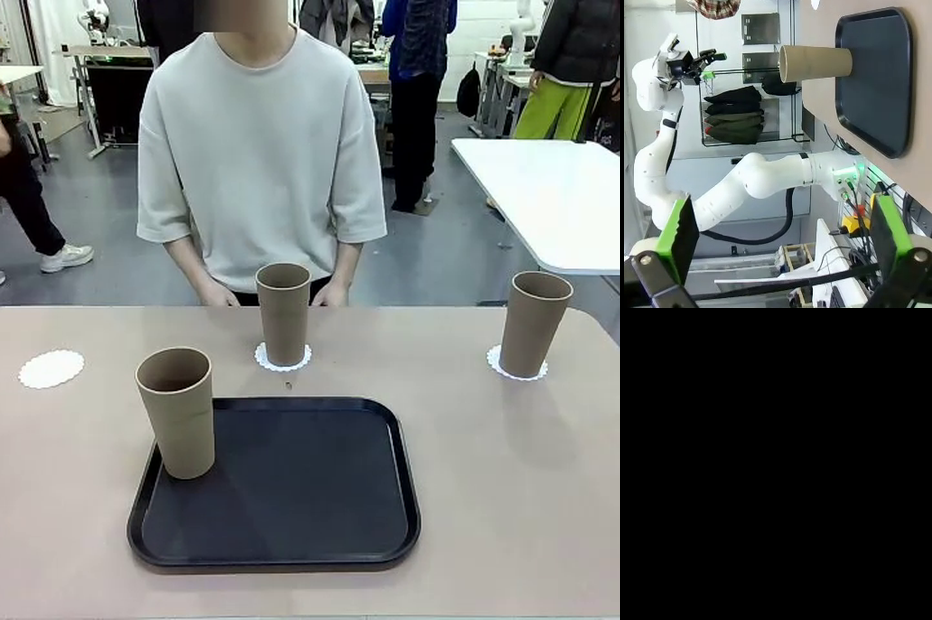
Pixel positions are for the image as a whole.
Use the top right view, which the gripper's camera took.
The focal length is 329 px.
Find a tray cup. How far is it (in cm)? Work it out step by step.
Location: (815, 63)
Edges: (815, 47), (815, 78)
Size in pixels = 78 - 47 = 31 px
Real size: about 6.9 cm
Depth = focal length * real size / size in pixels = 329 * 6.9 / 31 = 73.2 cm
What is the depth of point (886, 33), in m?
0.554
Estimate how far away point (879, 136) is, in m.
0.624
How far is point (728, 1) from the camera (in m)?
2.322
